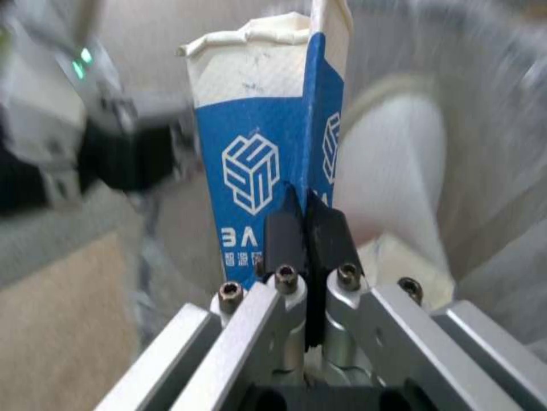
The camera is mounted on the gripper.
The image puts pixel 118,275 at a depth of 66 cm.
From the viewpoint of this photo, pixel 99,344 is 58 cm away.
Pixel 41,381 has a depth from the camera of 57 cm.
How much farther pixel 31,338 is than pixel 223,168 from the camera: 48 cm.
